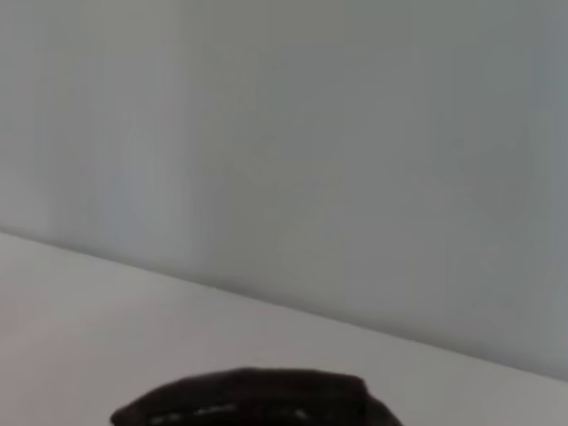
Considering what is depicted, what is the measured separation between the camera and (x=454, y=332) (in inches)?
18.07

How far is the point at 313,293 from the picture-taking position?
20.11 inches

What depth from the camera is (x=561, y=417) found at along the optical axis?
0.38 metres

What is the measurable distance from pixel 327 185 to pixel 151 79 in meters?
0.17

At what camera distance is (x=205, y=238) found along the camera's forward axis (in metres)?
0.55

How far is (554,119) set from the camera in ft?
1.23

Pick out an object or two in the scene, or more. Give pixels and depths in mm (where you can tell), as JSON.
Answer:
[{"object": "pale wall", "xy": [362, 133], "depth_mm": 438}, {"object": "handle", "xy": [259, 406]}]

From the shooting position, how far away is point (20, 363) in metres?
0.46

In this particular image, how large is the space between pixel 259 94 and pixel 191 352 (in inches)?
7.77

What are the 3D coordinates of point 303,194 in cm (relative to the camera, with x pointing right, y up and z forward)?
(1.5, 1.4, 48.0)

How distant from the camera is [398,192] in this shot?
44.0 cm

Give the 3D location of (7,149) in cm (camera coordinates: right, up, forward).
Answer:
(-27.7, 6.3, 63.7)

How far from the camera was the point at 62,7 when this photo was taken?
529 millimetres

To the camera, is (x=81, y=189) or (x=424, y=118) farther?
(x=81, y=189)

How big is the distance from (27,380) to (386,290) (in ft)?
0.87

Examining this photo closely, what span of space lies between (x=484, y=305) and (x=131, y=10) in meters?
0.35

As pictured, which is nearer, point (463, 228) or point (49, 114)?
point (463, 228)
